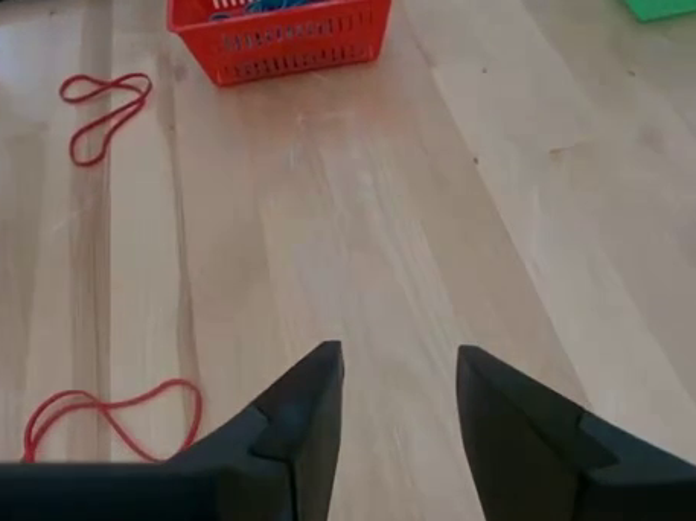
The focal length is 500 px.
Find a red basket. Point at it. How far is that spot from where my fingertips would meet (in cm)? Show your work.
Where the fingertips would meet: at (405, 360), depth ≈ 10.9 cm
Red basket: at (252, 46), depth ≈ 33.3 cm
Ahead = object depth − fingertip depth = 33.3 − 10.9 = 22.4 cm
Right of the fingertips ≈ -8.2 cm
Down from the fingertips ≈ -17.5 cm
Total distance = √(ahead² + right² + down²) = √(22.4² + (-8.2)² + (-17.5)²) = 29.6 cm
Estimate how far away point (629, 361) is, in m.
0.247
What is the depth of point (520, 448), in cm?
7.4
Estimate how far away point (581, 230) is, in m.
0.285
